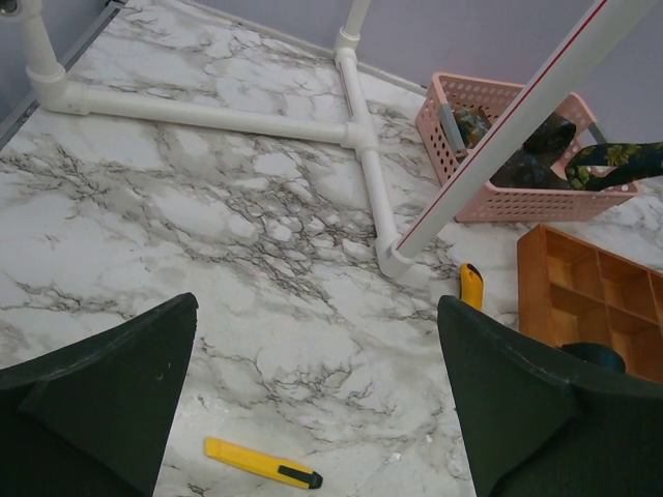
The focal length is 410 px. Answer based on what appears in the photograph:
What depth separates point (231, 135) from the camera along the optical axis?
0.505 metres

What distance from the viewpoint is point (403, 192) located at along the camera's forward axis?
0.549 metres

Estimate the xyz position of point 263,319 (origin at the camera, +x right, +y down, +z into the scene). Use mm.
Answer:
(-71, 65, 403)

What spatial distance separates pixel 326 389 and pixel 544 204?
0.389 metres

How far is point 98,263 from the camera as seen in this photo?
1.245 feet

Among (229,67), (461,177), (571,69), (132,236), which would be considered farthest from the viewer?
(229,67)

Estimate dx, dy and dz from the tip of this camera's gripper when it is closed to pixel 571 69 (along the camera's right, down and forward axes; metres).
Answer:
(0.148, -0.129, 0.091)

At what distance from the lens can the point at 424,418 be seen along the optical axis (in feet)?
1.324

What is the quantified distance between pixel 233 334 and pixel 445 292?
0.253 meters

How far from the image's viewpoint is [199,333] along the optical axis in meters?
0.377

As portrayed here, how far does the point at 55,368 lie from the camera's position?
8.2 centimetres

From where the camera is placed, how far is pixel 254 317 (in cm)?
40.1

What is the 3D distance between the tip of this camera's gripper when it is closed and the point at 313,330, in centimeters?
27.1

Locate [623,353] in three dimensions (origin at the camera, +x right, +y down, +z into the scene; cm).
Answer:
(37.7, 13.1, 52.4)

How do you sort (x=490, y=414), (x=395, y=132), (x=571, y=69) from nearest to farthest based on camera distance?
(x=490, y=414), (x=571, y=69), (x=395, y=132)

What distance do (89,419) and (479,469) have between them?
9.7 cm

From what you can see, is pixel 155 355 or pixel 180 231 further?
pixel 180 231

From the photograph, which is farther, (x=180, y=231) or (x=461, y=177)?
(x=180, y=231)

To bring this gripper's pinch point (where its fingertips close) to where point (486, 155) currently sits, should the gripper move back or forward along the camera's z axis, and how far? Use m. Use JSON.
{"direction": "forward", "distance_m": 0.157}

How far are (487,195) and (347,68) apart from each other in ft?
0.947

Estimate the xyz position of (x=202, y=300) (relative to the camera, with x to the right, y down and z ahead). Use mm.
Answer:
(-128, 46, 393)

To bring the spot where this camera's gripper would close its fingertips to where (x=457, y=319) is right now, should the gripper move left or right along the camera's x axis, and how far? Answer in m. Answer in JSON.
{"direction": "right", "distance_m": 0.045}

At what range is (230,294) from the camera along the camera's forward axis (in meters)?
0.405

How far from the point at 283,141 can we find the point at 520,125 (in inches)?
12.64

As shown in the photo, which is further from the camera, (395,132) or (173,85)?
(395,132)

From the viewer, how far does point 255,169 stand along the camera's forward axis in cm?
49.1

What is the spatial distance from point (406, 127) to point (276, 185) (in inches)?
9.82
